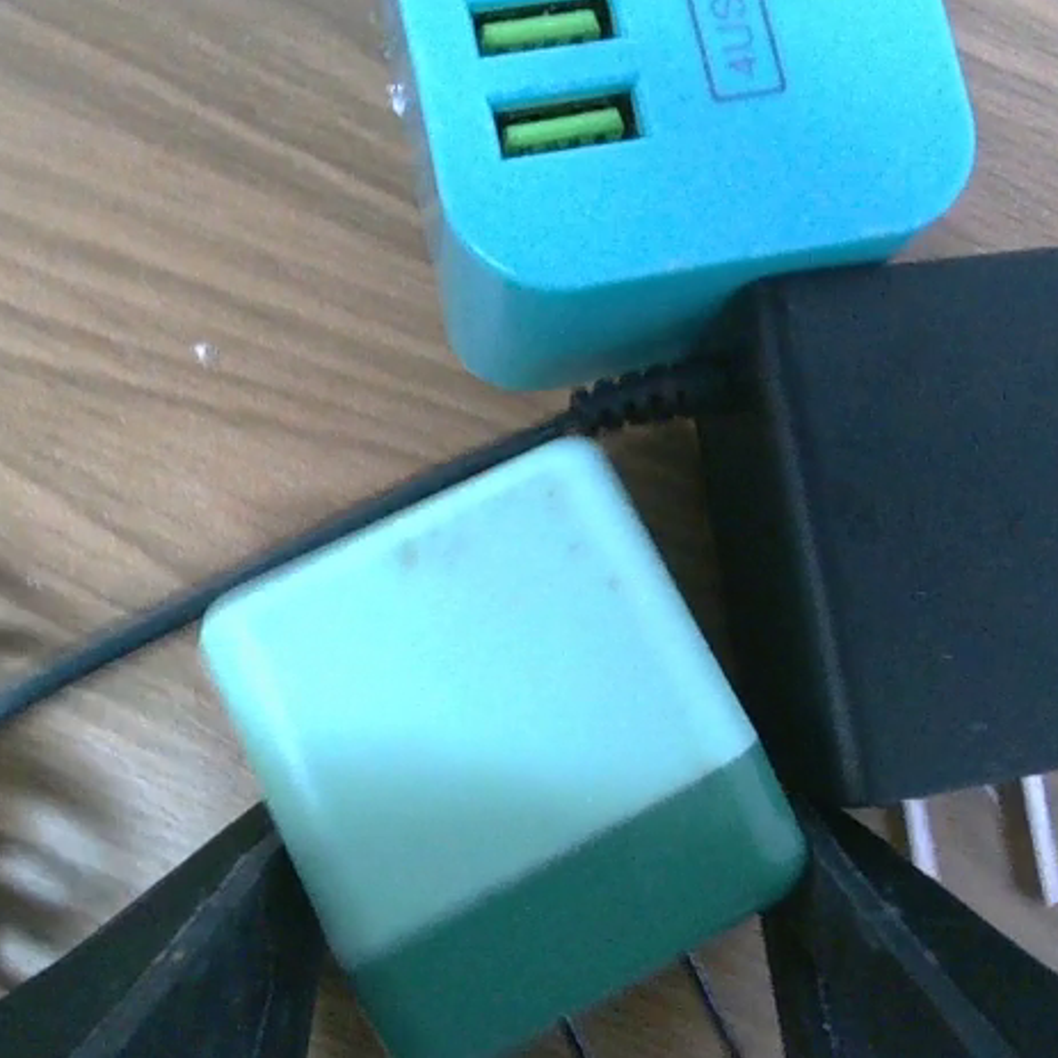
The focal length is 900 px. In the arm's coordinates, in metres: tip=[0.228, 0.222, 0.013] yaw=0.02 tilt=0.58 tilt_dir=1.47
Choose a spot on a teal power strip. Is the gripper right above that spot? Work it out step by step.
Teal power strip: pixel (677, 149)
Spot straight below the gripper: (547, 847)
Error right in the image ≈ 0.010 m
Error up in the image ≈ 0.063 m
Image right, in the arm's axes = (cos(yaw), sin(yaw)) = (cos(0.02), sin(0.02)) = (1.000, 0.020)
Image up, in the arm's axes = (-sin(yaw), cos(yaw)) = (-0.020, 1.000)
Move = error right × image right + error up × image up = 0.010 × (1.000, 0.020) + 0.063 × (-0.020, 1.000) = (0.009, 0.063) m
New position = tip + move = (0.228, 0.222) + (0.009, 0.063) = (0.237, 0.285) m
Distance to move = √(0.009² + 0.063²) = 0.064 m
Lined up (within 0.02 m)? 0.064 ≥ 0.02, so no
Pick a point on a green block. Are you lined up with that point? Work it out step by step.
Green block: pixel (497, 720)
Spot straight below the gripper: (547, 847)
Error right in the image ≈ -0.006 m
Error up in the image ≈ 0.015 m
Image right, in the arm's axes = (cos(yaw), sin(yaw)) = (cos(0.02), sin(0.02)) = (1.000, 0.020)
Image up, in the arm's axes = (-sin(yaw), cos(yaw)) = (-0.020, 1.000)
Move = error right × image right + error up × image up = -0.006 × (1.000, 0.020) + 0.015 × (-0.020, 1.000) = (-0.006, 0.015) m
New position = tip + move = (0.228, 0.222) + (-0.006, 0.015) = (0.222, 0.237) m
Distance to move = √((-0.006)² + 0.015²) = 0.016 m
Lined up (within 0.02 m)? 0.016 < 0.02, so yes
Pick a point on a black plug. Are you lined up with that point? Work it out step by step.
Black plug: pixel (940, 526)
Spot straight below the gripper: (547, 847)
Error right in the image ≈ 0.033 m
Error up in the image ≈ 0.031 m
Image right, in the arm's axes = (cos(yaw), sin(yaw)) = (cos(0.02), sin(0.02)) = (1.000, 0.020)
Image up, in the arm's axes = (-sin(yaw), cos(yaw)) = (-0.020, 1.000)
Move = error right × image right + error up × image up = 0.033 × (1.000, 0.020) + 0.031 × (-0.020, 1.000) = (0.032, 0.032) m
New position = tip + move = (0.228, 0.222) + (0.032, 0.032) = (0.260, 0.254) m
Distance to move = √(0.032² + 0.032²) = 0.045 m
Lined up (within 0.02 m)? 0.045 ≥ 0.02, so no
